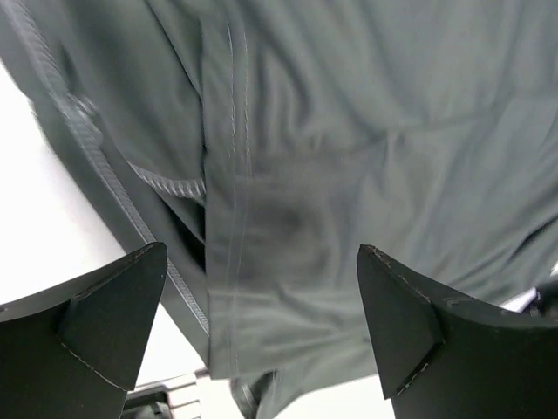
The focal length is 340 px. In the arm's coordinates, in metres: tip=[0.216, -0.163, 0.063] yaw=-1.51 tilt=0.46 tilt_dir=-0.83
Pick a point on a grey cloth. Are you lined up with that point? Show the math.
Grey cloth: at (349, 132)
Going straight down, the gripper lands at: (230, 195)
Error right in the image ~ 0.070 m
Error up in the image ~ 0.027 m
Image right, in the arm's axes = (cos(yaw), sin(yaw)) = (cos(-1.51), sin(-1.51)) = (0.061, -0.998)
Image up, in the arm's axes = (-sin(yaw), cos(yaw)) = (0.998, 0.061)
Move = error right * image right + error up * image up = 0.070 * (0.061, -0.998) + 0.027 * (0.998, 0.061) = (0.031, -0.068) m
Goal = tip + move = (0.216, -0.163) + (0.031, -0.068) = (0.247, -0.231) m
Length of the move = sqrt(0.031**2 + (-0.068)**2) = 0.075 m
Lined up (within 0.02 m)? 0.075 >= 0.02, so no
